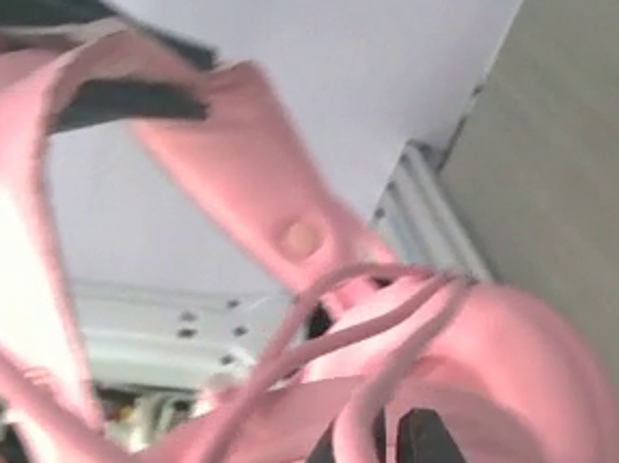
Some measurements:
[request] Which is the closer of the two, the spot at 408,442 or the spot at 307,192?
A) the spot at 408,442
B) the spot at 307,192
[reply] A) the spot at 408,442
[request] Say the depth of the spot at 240,205.
A) 7.7 inches
B) 4.8 inches
C) 12.2 inches
[reply] C) 12.2 inches
[request] Camera-to-spot at 344,145 range?
A) 87.0 inches
B) 20.9 inches
C) 54.1 inches
D) 33.7 inches
[reply] D) 33.7 inches
[request] What distance separates the spot at 520,33 from the camera?
A) 28.0 inches
B) 13.4 inches
[reply] A) 28.0 inches
[request] Do you think the spot at 393,141 or the spot at 533,248 is closer to the camera?
A) the spot at 393,141
B) the spot at 533,248
[reply] B) the spot at 533,248
[request] Can you estimate how far the spot at 344,145 is from the spot at 408,442?
A) 29.3 inches
B) 19.0 inches
[reply] A) 29.3 inches
[request] Estimate, in the real 3D scene, the distance from the spot at 307,192 to the spot at 533,248.
A) 13.5 inches
B) 28.1 inches
[reply] A) 13.5 inches
